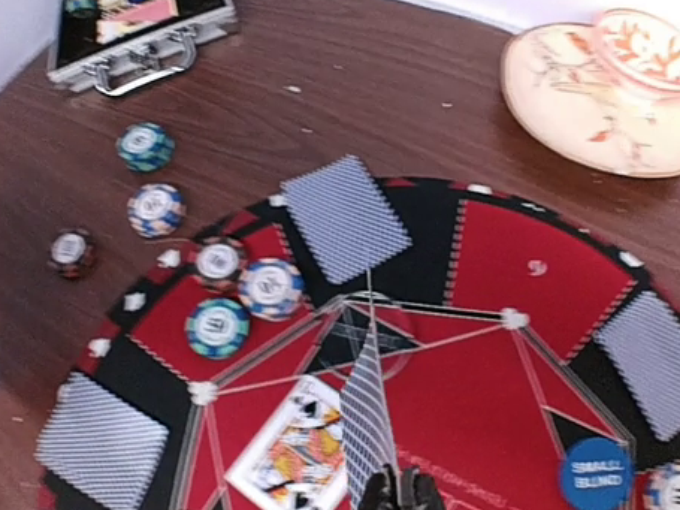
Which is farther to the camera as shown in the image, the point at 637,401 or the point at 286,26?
the point at 286,26

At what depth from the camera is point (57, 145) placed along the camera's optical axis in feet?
1.44

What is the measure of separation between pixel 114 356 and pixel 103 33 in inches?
14.20

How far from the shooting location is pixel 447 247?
35.0cm

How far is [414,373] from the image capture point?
0.31m

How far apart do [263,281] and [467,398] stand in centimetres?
15.0

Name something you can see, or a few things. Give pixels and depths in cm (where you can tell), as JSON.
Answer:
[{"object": "face-up court card", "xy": [295, 455], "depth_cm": 28.9}, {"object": "single card", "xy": [365, 413]}, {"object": "blue disc", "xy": [597, 476], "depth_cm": 26.0}]

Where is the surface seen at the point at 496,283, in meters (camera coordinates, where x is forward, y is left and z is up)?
(0.333, -0.106, -0.020)

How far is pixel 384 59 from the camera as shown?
0.46m

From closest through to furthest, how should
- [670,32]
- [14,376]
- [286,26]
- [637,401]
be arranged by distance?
1. [637,401]
2. [14,376]
3. [670,32]
4. [286,26]

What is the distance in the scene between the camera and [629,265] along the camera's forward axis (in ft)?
1.08

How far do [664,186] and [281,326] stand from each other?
0.33m

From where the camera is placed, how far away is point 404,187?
377mm

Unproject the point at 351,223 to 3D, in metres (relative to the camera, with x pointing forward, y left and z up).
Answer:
(0.363, -0.009, 0.022)

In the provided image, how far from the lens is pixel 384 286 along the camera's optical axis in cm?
34.0

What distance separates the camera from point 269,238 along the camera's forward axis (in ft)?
1.20

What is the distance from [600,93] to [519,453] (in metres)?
0.32

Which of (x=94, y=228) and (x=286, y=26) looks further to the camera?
(x=286, y=26)
